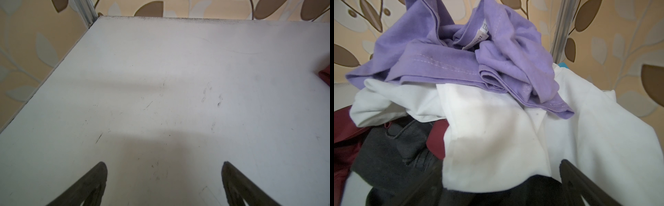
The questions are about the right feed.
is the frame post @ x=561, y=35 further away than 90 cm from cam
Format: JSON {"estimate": false}
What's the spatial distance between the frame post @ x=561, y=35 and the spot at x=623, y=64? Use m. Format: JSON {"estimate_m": 0.224}
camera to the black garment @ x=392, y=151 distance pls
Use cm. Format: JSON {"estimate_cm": 16.6}
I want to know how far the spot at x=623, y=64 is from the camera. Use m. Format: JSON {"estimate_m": 0.262}
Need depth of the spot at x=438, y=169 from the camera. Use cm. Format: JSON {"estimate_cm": 8.4}
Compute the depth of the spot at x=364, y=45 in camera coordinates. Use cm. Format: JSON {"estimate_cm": 35.7}
